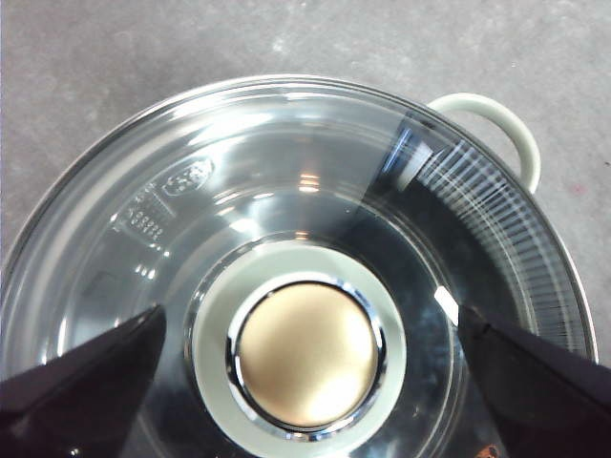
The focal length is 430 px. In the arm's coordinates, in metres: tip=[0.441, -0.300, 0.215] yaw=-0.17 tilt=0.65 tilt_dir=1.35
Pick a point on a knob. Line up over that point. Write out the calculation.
Knob: pixel (305, 354)
Going straight down, the gripper lands at: (315, 335)
Offset right in the image ≈ -0.002 m
Offset up in the image ≈ -0.005 m
Image right, in the arm's axes = (cos(yaw), sin(yaw)) = (cos(-0.17), sin(-0.17)) = (0.986, -0.169)
Image up, in the arm's axes = (-sin(yaw), cos(yaw)) = (0.169, 0.986)
Move = offset right × image right + offset up × image up = -0.002 × (0.986, -0.169) + (-0.005) × (0.169, 0.986) = (-0.003, -0.005) m
Target = tip + move = (0.441, -0.300) + (-0.003, -0.005) = (0.438, -0.305) m
Length of the move = √((-0.003)² + (-0.005)²) = 0.006 m
Lined up to begin with (within 0.02 m)? 0.006 < 0.02, so yes
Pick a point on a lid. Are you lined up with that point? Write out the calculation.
Lid: pixel (287, 191)
Going straight down, the gripper lands at: (315, 335)
Offset right in the image ≈ -0.010 m
Offset up in the image ≈ 0.074 m
Image right, in the arm's axes = (cos(yaw), sin(yaw)) = (cos(-0.17), sin(-0.17)) = (0.986, -0.169)
Image up, in the arm's axes = (-sin(yaw), cos(yaw)) = (0.169, 0.986)
Move = offset right × image right + offset up × image up = -0.010 × (0.986, -0.169) + 0.074 × (0.169, 0.986) = (0.003, 0.075) m
Target = tip + move = (0.441, -0.300) + (0.003, 0.075) = (0.444, -0.225) m
Length of the move = √(0.003² + 0.075²) = 0.075 m
Lined up (within 0.02 m)? 0.075 ≥ 0.02, so no
